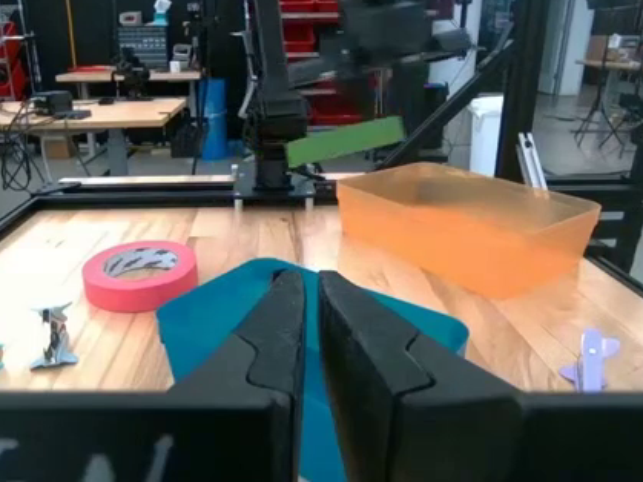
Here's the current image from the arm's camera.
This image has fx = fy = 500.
From the wrist camera's view, on which side of the gripper, left or right, could another object sit without sharing the pink tape's side?
=> right
In photo terms, if a rope tied to the pink tape is pulled leftwards, does the pink tape move toward the centre or away from the centre?
=> away from the centre
